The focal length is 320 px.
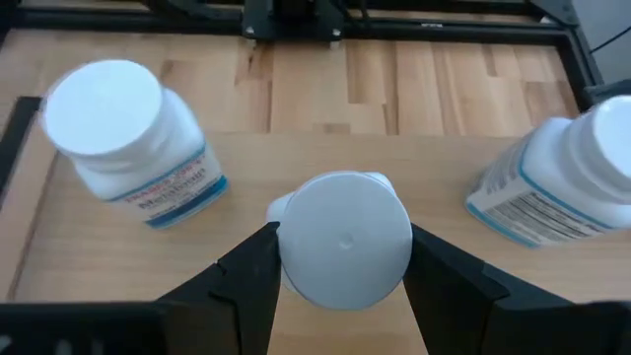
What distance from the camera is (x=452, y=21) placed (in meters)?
0.424

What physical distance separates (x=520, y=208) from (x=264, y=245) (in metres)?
0.146

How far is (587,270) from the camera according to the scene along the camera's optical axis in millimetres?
187

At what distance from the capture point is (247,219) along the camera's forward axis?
0.186m

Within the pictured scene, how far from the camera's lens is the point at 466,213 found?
195 millimetres

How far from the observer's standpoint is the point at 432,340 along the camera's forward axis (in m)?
0.082

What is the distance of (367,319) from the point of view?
170mm

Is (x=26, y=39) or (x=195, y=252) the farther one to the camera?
(x=26, y=39)

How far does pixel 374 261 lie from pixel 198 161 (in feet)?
0.293

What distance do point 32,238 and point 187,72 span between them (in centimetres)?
27.2

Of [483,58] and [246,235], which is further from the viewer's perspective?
[483,58]

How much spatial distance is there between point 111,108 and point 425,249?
112mm

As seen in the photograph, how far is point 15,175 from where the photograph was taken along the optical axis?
171 millimetres

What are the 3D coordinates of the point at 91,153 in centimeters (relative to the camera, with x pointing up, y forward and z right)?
(0.9, 10.6, -7.3)

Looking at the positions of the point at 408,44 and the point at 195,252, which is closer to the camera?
the point at 195,252

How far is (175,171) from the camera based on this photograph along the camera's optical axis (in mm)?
134

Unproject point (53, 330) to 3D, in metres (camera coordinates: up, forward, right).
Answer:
(-0.017, 0.035, -0.029)
